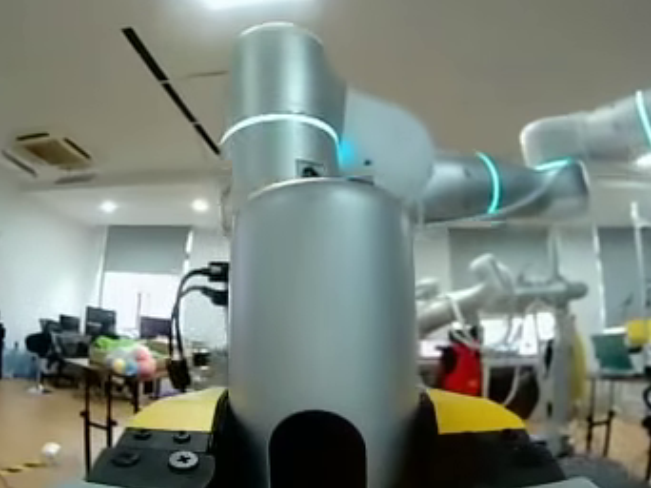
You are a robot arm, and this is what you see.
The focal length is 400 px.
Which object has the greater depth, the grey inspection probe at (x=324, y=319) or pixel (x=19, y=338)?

pixel (x=19, y=338)

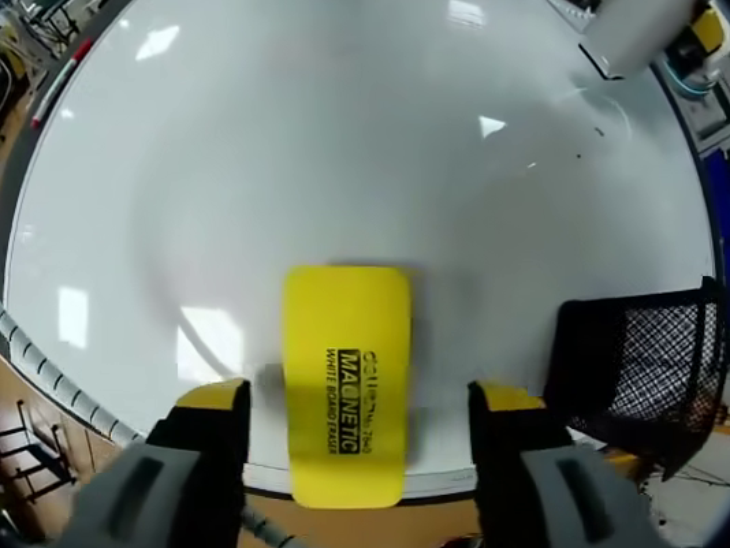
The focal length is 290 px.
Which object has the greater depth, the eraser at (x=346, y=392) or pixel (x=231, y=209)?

pixel (x=231, y=209)

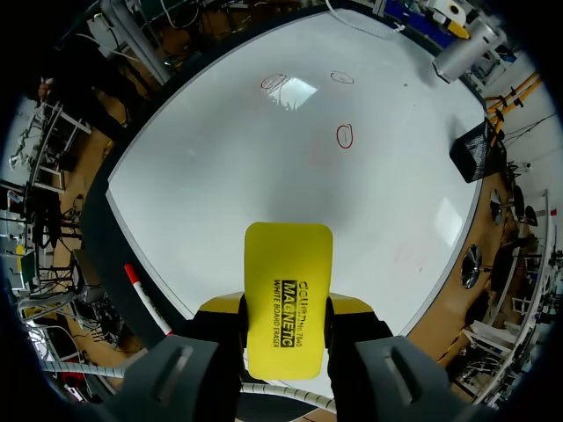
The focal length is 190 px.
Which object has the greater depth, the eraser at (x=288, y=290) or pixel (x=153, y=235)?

pixel (x=153, y=235)

